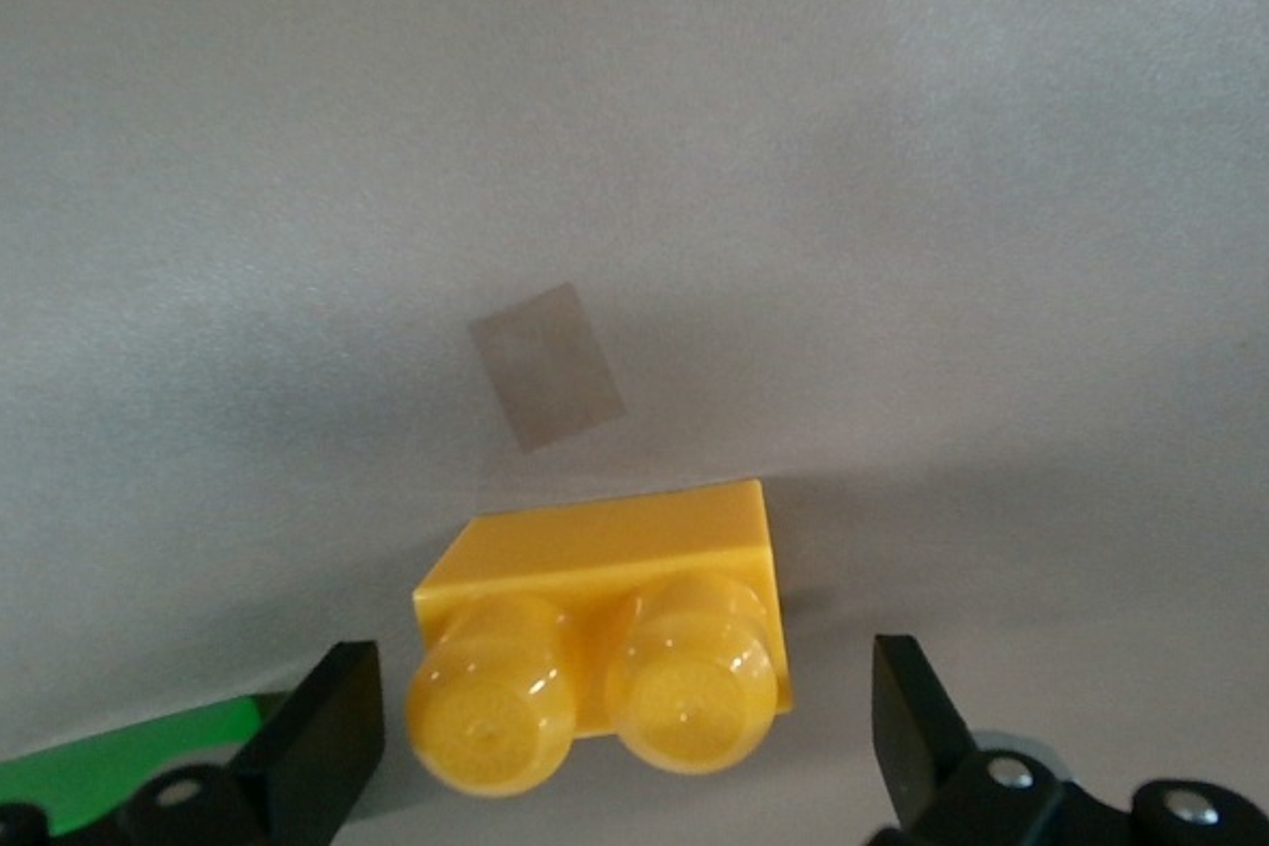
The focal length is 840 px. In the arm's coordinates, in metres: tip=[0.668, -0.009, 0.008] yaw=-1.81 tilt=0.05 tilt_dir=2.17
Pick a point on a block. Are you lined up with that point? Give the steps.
Block: pixel (602, 643)
Spot straight below the gripper: (630, 654)
Error right in the picture ~ -0.003 m
Error up in the picture ~ 0.015 m
Picture right, in the arm's axes = (cos(yaw), sin(yaw)) = (cos(-1.81), sin(-1.81)) = (-0.237, -0.972)
Picture up, in the arm's axes = (-sin(yaw), cos(yaw)) = (0.972, -0.237)
Move = error right * picture right + error up * picture up = -0.003 * (-0.237, -0.972) + 0.015 * (0.972, -0.237) = (0.015, -0.001) m
New position = tip + move = (0.668, -0.009) + (0.015, -0.001) = (0.683, -0.010) m
Length of the move = sqrt(0.015**2 + (-0.001)**2) = 0.015 m
Lined up (within 0.02 m)? 0.015 < 0.02, so yes
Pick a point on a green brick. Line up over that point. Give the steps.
Green brick: pixel (119, 761)
Spot straight below the gripper: (630, 654)
Error right in the picture ~ -0.109 m
Error up in the picture ~ -0.025 m
Picture right, in the arm's axes = (cos(yaw), sin(yaw)) = (cos(-1.81), sin(-1.81)) = (-0.237, -0.972)
Picture up, in the arm's axes = (-sin(yaw), cos(yaw)) = (0.972, -0.237)
Move = error right * picture right + error up * picture up = -0.109 * (-0.237, -0.972) + (-0.025) * (0.972, -0.237) = (0.002, 0.112) m
New position = tip + move = (0.668, -0.009) + (0.002, 0.112) = (0.670, 0.103) m
Length of the move = sqrt(0.002**2 + 0.112**2) = 0.112 m
Lined up before moving (within 0.02 m)? 0.112 >= 0.02, so no
